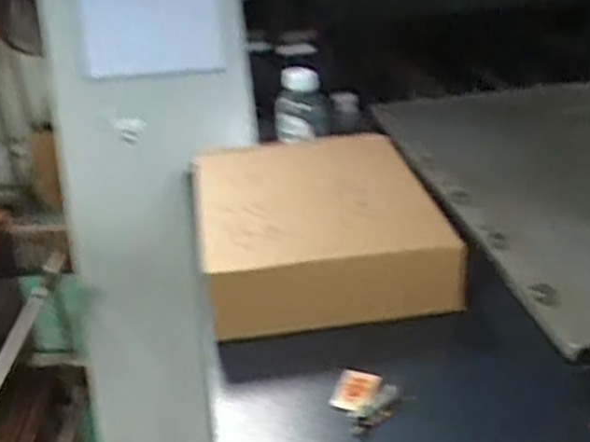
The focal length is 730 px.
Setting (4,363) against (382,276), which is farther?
(4,363)

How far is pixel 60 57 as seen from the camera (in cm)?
114.3

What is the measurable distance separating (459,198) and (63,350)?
682 millimetres

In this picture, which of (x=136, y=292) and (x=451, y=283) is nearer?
(x=451, y=283)

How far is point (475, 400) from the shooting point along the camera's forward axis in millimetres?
658

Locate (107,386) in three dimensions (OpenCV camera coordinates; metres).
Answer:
(-0.304, 0.269, 1.196)

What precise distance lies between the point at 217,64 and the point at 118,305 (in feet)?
1.446

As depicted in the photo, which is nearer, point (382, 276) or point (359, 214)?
point (382, 276)

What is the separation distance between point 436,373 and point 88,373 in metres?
0.711

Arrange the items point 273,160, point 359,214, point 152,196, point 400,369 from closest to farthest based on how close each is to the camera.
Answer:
point 400,369, point 359,214, point 273,160, point 152,196

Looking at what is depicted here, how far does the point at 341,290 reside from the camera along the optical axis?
0.734 meters

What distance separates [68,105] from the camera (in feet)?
3.910

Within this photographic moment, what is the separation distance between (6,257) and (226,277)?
52.5 centimetres

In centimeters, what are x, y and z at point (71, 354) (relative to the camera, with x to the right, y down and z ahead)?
(-36.6, 21.9, 120.5)

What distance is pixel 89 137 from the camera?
47.73 inches

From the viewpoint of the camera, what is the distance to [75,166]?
127.8 cm

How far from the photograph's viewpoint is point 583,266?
3.042 ft

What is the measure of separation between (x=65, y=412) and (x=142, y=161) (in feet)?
1.432

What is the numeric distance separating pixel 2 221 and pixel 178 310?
11.35 inches

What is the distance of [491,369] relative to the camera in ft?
2.285

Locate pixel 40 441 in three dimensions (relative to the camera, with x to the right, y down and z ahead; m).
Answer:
(-0.418, 0.363, 1.210)

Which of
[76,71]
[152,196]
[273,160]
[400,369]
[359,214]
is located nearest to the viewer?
[400,369]

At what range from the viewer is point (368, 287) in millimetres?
735
